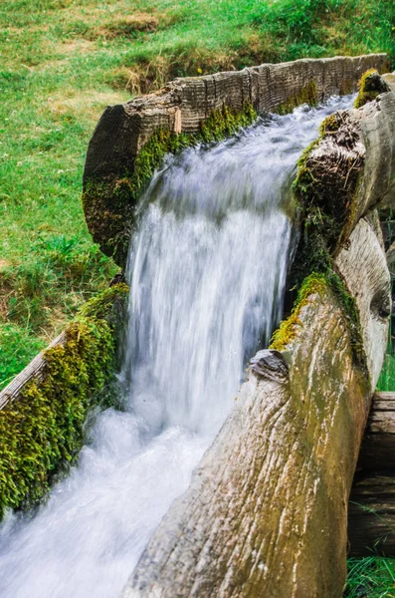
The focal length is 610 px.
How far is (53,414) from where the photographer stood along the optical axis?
107 inches

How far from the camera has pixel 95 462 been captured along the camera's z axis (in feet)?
9.40

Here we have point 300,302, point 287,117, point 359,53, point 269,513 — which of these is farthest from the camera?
point 359,53

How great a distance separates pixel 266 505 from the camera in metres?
1.80

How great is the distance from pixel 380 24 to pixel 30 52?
20.4 ft

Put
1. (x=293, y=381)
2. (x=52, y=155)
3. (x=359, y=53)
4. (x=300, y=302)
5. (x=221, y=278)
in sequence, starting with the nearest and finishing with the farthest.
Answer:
(x=293, y=381) → (x=300, y=302) → (x=221, y=278) → (x=52, y=155) → (x=359, y=53)

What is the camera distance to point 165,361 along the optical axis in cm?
333

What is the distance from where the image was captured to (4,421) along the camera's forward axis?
2.49m

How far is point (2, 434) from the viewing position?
2473 millimetres

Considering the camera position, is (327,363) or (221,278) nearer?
(327,363)

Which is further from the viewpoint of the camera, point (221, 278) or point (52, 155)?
point (52, 155)

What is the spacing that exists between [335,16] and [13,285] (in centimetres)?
875

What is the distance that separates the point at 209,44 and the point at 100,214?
302 inches

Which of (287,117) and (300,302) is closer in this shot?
(300,302)

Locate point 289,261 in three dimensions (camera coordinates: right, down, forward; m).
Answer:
(0.46, -0.19, 3.06)

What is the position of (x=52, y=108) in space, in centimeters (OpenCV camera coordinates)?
(-210, -275, 877)

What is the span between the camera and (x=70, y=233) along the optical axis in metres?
5.81

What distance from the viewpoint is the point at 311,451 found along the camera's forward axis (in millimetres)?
2096

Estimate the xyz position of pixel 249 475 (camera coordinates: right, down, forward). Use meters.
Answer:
(0.16, 0.54, 1.85)

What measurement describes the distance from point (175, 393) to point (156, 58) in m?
8.09

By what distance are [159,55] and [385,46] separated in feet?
12.1

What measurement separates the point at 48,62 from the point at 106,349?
9.11 meters

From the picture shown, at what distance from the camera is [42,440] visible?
2637mm
